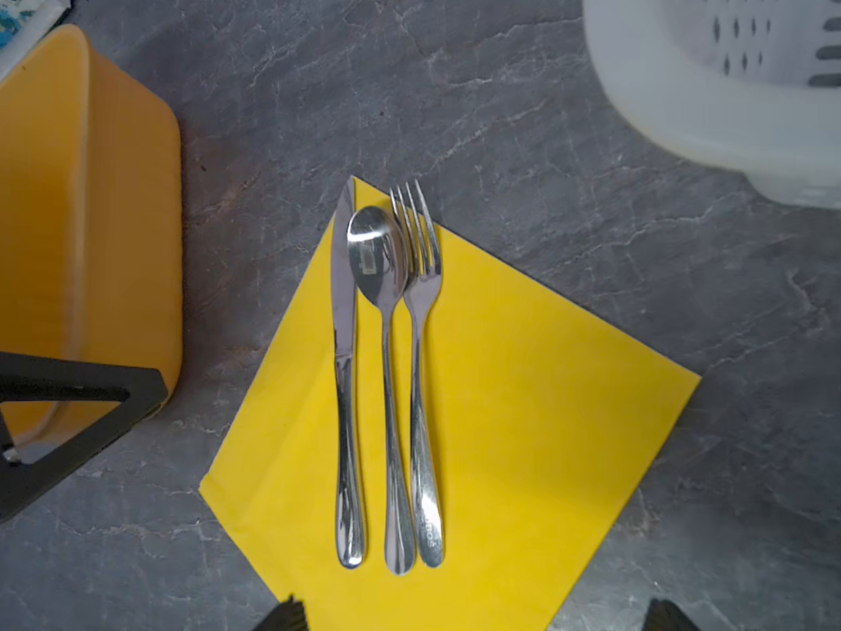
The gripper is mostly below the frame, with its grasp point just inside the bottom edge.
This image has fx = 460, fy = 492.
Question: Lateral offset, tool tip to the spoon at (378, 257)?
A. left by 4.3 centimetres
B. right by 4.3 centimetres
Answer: A

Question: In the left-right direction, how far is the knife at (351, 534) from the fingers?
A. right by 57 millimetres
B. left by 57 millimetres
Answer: B

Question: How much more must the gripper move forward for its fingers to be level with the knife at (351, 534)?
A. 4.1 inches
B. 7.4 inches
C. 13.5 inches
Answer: A

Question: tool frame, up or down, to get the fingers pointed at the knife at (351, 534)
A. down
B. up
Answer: A

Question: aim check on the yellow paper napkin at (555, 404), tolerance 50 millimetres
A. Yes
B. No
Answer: A

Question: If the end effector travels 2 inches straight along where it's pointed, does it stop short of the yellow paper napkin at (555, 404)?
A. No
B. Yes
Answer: B

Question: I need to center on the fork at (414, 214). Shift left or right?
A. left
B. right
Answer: A

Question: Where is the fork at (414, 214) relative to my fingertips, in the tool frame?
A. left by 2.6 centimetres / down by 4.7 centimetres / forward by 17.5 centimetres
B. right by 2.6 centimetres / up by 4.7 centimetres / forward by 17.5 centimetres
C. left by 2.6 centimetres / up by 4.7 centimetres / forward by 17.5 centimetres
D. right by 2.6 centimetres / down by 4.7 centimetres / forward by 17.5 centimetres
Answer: C

